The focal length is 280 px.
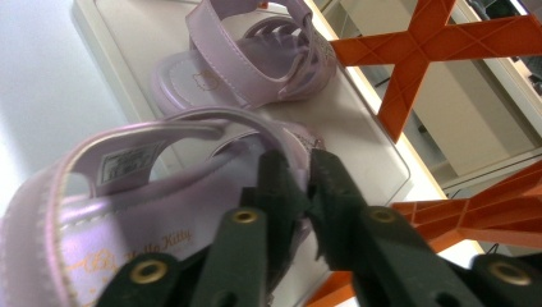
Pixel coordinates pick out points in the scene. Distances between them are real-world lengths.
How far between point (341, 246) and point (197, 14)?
0.12m

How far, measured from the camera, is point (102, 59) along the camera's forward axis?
0.16 meters

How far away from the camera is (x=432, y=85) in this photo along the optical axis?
1.36 metres

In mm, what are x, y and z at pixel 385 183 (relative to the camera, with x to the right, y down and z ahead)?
(112, 29, 269)

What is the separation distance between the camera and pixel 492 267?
2.19 inches

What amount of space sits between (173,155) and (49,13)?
111 mm

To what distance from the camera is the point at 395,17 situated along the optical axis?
4.253 ft

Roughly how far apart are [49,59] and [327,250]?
17.0 cm

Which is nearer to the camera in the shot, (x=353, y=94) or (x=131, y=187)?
(x=131, y=187)

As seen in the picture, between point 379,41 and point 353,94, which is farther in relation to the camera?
point 353,94

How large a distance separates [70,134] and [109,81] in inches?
1.56

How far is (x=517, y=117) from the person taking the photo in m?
1.19

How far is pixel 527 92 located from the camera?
1.11 m

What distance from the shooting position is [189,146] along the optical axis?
17.0 centimetres

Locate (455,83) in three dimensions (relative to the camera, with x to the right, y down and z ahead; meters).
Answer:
(0.867, -0.326, 1.291)

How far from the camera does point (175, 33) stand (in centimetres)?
19.8

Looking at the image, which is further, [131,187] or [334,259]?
[131,187]

